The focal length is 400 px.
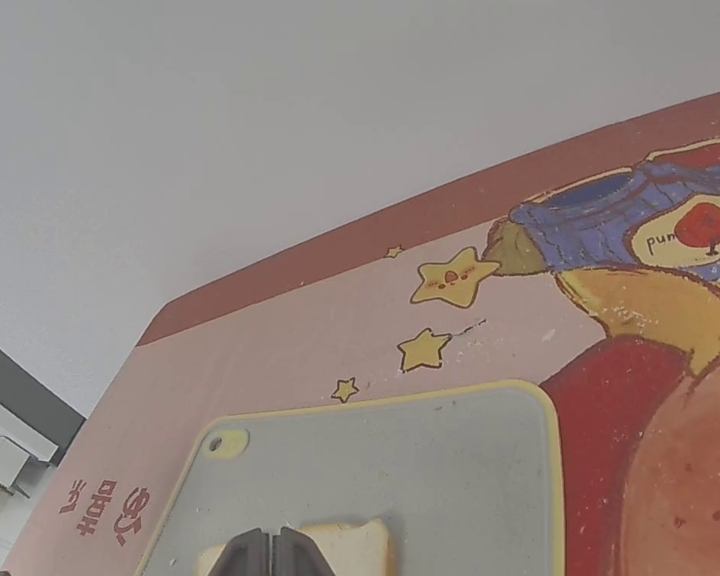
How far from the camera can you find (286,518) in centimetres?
19.9

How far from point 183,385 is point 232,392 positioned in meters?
0.088

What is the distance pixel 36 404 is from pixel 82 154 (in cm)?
226.5

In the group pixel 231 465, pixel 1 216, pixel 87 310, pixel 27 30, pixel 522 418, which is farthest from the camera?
pixel 87 310

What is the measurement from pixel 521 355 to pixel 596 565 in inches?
4.57

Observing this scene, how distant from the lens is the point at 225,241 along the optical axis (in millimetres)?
514

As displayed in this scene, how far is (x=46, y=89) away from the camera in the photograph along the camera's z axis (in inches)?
15.59

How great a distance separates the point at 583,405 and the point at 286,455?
6.84 inches

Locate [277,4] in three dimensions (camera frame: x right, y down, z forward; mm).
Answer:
(-64, -266, 324)

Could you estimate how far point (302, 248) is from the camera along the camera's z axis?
0.482 metres

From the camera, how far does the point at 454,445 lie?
19.2cm

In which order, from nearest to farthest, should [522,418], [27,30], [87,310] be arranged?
[522,418], [27,30], [87,310]

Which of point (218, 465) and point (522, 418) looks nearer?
point (522, 418)

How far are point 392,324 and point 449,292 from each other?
0.157ft

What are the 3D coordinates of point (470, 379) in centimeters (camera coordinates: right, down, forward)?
(6.4, 5.1, 22.3)

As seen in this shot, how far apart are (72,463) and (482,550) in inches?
18.73

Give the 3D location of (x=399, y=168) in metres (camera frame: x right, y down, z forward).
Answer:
(0.043, -0.124, 0.416)

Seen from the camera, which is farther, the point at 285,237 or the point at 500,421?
the point at 285,237

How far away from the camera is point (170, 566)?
0.654ft

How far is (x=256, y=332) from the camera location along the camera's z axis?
38.5 centimetres

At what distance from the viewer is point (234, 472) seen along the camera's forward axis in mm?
245

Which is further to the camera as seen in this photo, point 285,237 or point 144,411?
point 285,237

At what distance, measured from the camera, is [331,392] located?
0.268 metres
